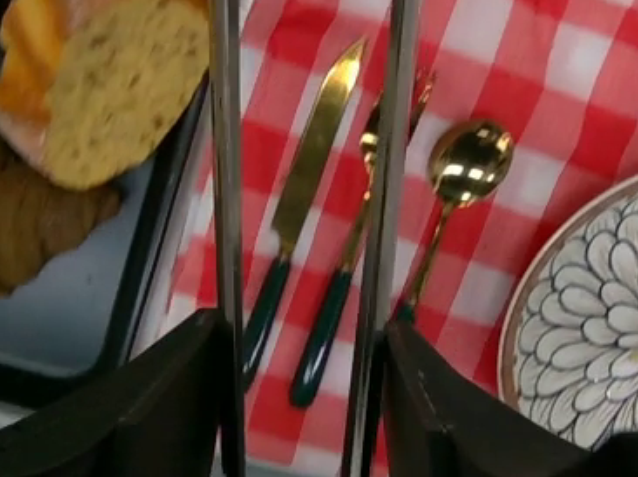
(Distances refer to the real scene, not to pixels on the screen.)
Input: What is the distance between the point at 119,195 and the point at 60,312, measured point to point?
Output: approximately 7.3 cm
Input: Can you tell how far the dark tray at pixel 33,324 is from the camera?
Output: approximately 35.8 cm
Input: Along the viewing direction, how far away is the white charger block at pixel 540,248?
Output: No white charger block in view, so I can't say.
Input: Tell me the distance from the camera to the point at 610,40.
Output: approximately 32.8 cm
